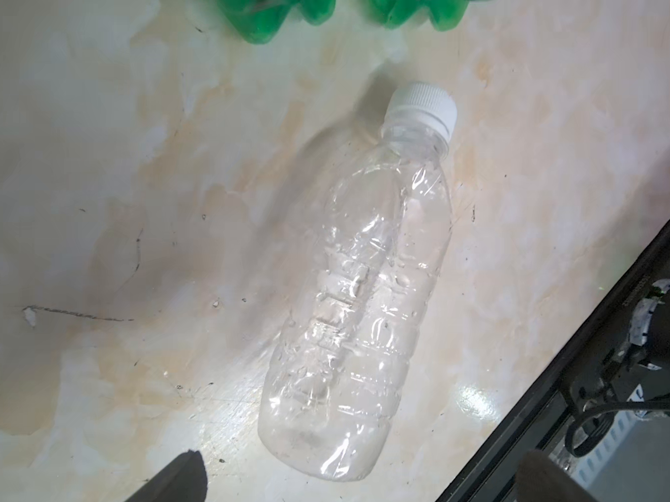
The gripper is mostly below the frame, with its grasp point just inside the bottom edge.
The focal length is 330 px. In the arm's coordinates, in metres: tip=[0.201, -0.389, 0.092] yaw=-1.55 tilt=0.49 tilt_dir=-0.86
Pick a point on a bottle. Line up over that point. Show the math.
Bottle: at (353, 395)
Spot straight below the gripper: (321, 415)
Gap right in the picture: about 0.012 m
Gap up in the picture: about 0.007 m
Picture right, in the arm's axes = (cos(yaw), sin(yaw)) = (cos(-1.55), sin(-1.55)) = (0.021, -1.000)
Picture up, in the arm's axes = (-sin(yaw), cos(yaw)) = (1.000, 0.021)
Move = gap right * picture right + gap up * picture up = 0.012 * (0.021, -1.000) + 0.007 * (1.000, 0.021) = (0.007, -0.012) m
New position = tip + move = (0.201, -0.389) + (0.007, -0.012) = (0.208, -0.401) m
Distance to move = sqrt(0.007^2 + (-0.012)^2) = 0.014 m
Lined up before the move (within 0.02 m)? 0.014 < 0.02, so yes
